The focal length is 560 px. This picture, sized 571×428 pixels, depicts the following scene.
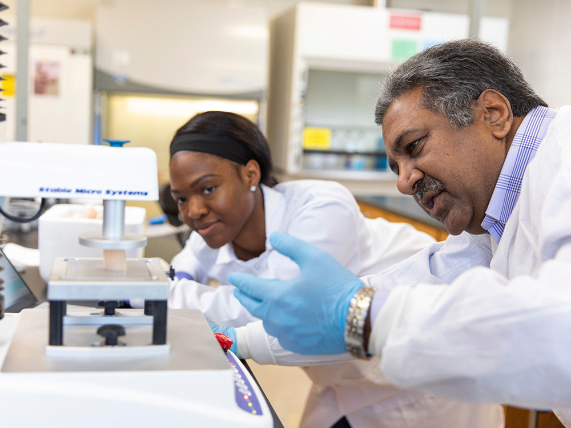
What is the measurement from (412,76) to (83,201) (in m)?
1.84

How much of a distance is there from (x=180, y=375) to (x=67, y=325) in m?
0.21

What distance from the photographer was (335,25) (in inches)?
158

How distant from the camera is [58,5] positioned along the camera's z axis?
434 cm

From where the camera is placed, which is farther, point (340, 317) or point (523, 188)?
point (523, 188)

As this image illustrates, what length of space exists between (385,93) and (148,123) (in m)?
3.09

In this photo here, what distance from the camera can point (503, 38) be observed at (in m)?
4.29

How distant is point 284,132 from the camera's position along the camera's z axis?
14.2 ft

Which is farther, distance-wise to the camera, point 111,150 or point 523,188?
point 523,188

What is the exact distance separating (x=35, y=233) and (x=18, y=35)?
790 mm

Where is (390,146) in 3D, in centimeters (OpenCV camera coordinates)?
(21, -13, 109)

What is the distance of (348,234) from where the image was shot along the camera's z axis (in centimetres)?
159

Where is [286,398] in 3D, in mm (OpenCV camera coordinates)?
(4, 849, 2576)

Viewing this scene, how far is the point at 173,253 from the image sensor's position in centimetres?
197

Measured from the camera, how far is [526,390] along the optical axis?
24.8 inches

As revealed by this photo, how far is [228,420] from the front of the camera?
0.64 metres

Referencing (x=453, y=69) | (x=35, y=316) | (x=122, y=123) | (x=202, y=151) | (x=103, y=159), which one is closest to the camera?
(x=103, y=159)

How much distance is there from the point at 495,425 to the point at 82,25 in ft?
11.1

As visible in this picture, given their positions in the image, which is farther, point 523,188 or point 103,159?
point 523,188

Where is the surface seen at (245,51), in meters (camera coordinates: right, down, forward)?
(-0.29, -1.17, 4.04)

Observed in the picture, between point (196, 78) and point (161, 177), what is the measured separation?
2.47 ft

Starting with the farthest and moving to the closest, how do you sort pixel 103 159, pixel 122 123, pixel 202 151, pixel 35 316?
pixel 122 123 > pixel 202 151 > pixel 35 316 > pixel 103 159

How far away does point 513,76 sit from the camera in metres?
1.07
